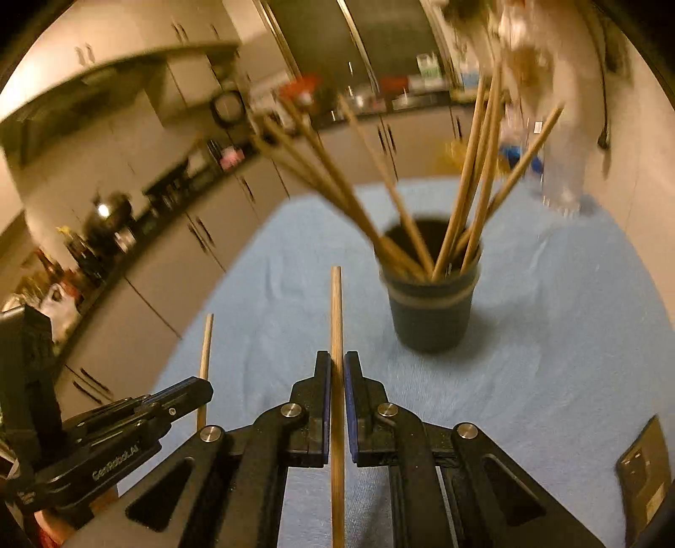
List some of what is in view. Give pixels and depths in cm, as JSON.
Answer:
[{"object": "black utensil holder", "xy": [430, 312], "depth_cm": 17.7}]

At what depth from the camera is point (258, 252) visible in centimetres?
45.6

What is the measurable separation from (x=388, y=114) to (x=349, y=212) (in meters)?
1.261

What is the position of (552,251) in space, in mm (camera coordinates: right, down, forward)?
(282, -51, 241)

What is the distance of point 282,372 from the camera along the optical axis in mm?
256

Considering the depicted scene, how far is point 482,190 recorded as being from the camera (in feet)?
0.447

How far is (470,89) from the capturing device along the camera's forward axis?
102.6 cm

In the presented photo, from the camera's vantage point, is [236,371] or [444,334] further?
[236,371]

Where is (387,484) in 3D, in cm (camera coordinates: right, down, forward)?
(4.1, 14.3, 14.9)

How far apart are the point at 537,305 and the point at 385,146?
1.265m

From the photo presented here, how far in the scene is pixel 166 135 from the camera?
1.183 meters

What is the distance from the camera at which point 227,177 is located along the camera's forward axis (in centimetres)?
112.6

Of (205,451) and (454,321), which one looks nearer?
(205,451)

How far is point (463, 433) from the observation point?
64mm

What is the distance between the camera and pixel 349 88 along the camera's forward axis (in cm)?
142.5

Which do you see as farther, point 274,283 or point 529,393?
point 274,283

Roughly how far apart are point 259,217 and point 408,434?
56.75 inches

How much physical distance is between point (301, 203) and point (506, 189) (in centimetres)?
49.0
